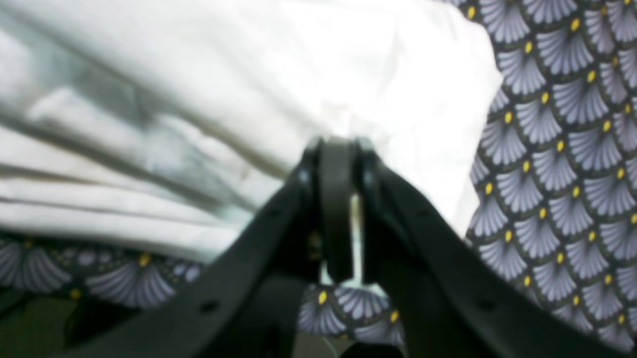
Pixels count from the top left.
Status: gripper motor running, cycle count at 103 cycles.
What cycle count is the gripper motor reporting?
The gripper motor is reporting 103 cycles.

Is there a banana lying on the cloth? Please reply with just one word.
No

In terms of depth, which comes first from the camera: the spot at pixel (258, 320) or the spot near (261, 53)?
Should be the spot at pixel (258, 320).

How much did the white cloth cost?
I can't tell what the white cloth cost from this photo.

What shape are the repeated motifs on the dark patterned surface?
They are shaped like fans or scallops.

